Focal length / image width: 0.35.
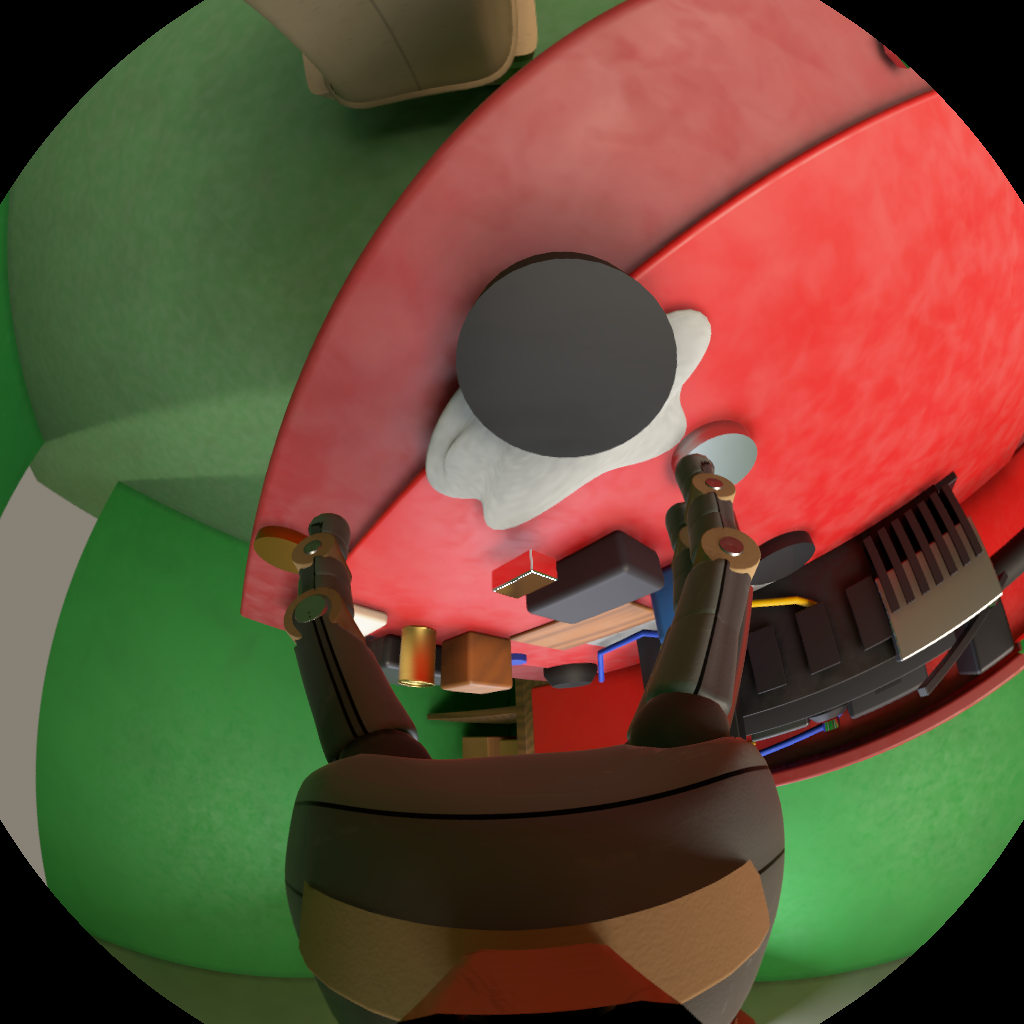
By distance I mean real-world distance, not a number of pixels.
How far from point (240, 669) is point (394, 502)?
73.61 inches

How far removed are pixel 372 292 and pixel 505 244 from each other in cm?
7.2

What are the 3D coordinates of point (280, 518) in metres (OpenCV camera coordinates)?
(-0.233, 0.007, 0.310)

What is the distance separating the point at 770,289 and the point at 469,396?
17.8cm

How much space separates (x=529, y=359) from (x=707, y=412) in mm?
139

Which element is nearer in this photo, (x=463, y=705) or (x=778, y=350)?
(x=778, y=350)

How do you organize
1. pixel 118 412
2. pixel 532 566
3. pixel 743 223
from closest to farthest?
pixel 743 223 < pixel 532 566 < pixel 118 412

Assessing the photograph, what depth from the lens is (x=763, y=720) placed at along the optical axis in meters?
0.440

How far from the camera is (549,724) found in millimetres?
1016

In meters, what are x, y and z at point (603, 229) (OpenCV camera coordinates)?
(0.044, -0.135, 0.132)

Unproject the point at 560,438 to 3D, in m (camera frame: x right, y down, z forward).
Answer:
(0.024, -0.037, 0.176)

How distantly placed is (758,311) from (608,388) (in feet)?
0.364

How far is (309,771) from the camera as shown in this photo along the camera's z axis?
4.317ft

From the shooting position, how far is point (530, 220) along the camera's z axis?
0.424 ft

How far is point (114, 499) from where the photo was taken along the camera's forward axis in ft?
3.664

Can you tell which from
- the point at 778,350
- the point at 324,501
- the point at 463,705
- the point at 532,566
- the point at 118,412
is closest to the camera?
the point at 778,350

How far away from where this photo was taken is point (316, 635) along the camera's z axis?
0.223 feet

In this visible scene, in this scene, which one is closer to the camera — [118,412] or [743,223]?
[743,223]

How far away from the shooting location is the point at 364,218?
1.927 ft

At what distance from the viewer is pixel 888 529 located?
1.083 ft

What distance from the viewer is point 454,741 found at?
1971 millimetres

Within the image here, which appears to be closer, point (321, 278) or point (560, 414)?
point (560, 414)

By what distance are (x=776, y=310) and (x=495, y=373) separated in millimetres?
168
